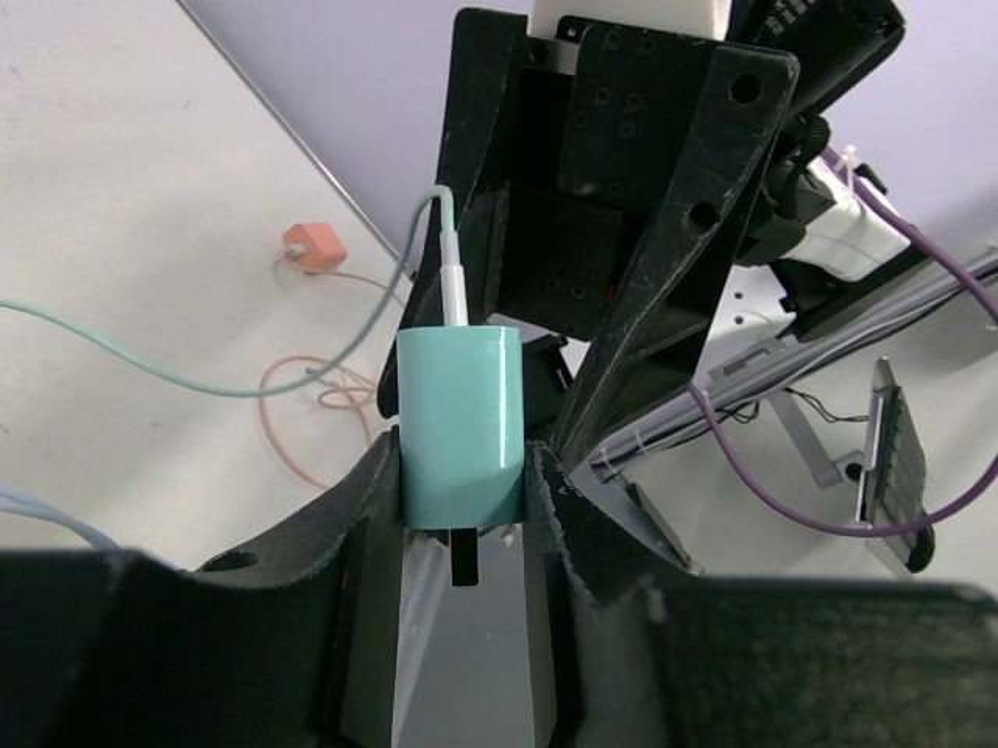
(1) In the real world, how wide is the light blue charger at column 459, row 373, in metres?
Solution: 0.026 m
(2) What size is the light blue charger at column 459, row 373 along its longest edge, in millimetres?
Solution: 41 mm
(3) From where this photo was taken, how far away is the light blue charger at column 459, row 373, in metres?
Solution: 0.128 m
